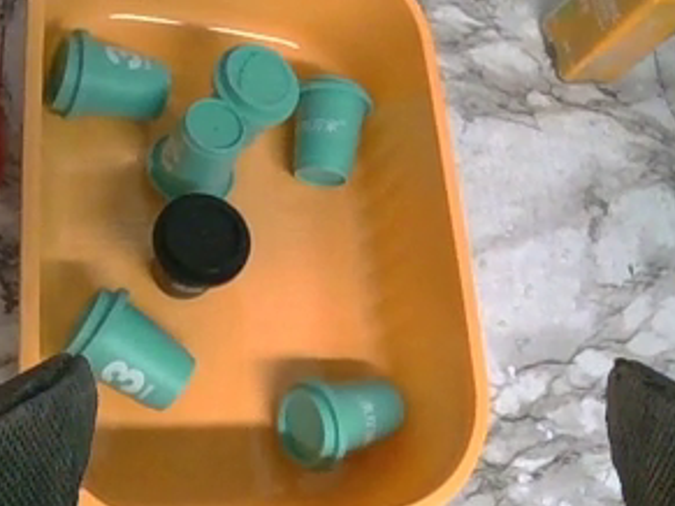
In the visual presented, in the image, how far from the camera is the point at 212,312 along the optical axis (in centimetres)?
36.9

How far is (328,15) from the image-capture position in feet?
1.353

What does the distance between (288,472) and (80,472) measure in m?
0.215

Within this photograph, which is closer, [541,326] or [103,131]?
[103,131]

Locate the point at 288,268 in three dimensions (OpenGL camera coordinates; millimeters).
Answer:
(-21, -7, -389)

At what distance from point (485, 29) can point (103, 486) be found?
0.315 m

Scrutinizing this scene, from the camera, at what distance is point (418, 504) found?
0.304 meters

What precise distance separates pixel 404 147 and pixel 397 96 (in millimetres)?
24

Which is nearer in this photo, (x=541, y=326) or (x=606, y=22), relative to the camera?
(x=541, y=326)

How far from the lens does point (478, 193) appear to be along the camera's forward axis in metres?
0.452

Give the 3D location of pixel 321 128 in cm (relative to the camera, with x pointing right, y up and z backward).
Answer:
(-0.7, 5.3, -39.1)

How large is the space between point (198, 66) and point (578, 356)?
0.740 feet

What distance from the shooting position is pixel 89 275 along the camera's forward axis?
0.355m

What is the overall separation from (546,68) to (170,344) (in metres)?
0.281

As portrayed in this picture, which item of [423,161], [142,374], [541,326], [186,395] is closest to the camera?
[142,374]

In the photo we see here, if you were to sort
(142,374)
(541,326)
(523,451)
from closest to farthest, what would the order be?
(142,374)
(523,451)
(541,326)

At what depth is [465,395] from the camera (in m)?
0.334

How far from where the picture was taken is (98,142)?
0.375m

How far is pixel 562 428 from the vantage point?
1.376ft

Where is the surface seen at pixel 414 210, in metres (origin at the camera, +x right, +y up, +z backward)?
(0.032, 0.018, -0.378)

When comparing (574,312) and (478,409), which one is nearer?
(478,409)

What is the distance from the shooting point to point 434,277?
36.0cm
